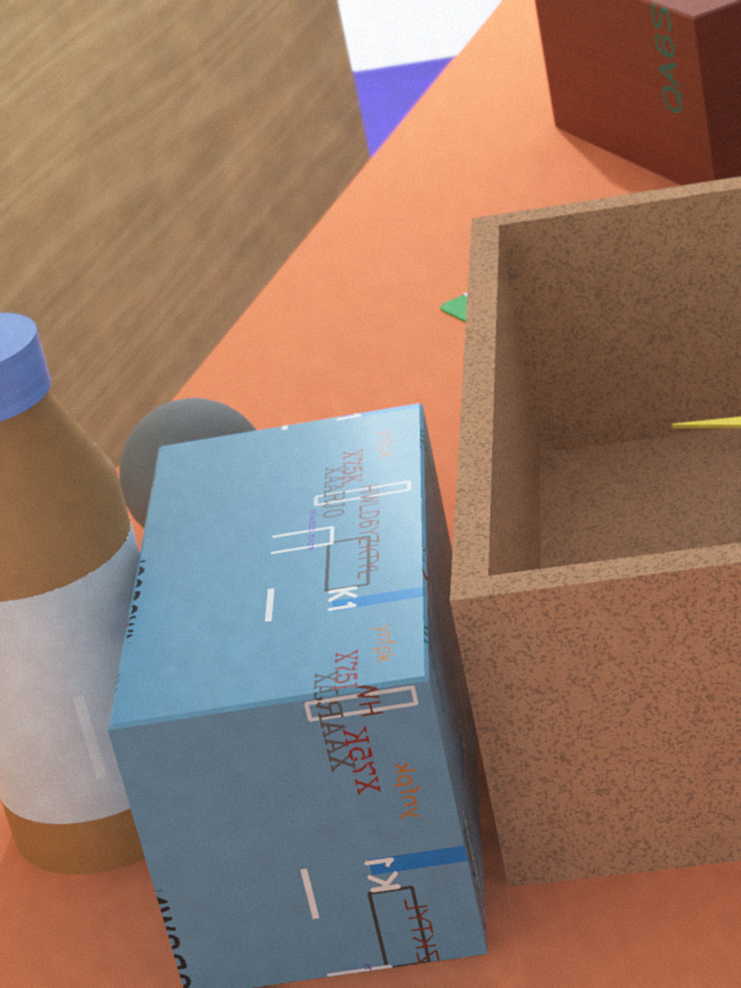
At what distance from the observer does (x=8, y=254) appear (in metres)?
1.31

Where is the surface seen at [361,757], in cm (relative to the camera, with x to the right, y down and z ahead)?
(-0.2, 5.3, 49.0)

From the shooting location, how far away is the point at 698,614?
49.7 centimetres

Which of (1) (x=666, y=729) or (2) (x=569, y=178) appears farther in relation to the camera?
(2) (x=569, y=178)

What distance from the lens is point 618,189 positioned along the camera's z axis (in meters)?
0.86

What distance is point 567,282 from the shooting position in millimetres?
672

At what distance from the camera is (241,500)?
560 mm

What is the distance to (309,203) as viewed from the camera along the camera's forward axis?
5.506 ft

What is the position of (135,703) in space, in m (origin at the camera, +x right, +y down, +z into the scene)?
(-0.048, 0.043, 0.493)

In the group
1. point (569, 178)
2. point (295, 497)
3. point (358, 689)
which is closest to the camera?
point (358, 689)

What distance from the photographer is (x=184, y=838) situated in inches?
19.71

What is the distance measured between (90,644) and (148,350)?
92.7 cm

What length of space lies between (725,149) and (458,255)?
0.321ft

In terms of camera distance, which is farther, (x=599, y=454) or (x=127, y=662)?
(x=599, y=454)

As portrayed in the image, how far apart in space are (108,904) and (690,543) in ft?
0.61

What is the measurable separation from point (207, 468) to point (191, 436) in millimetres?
92

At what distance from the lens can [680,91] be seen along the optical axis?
83.1 cm
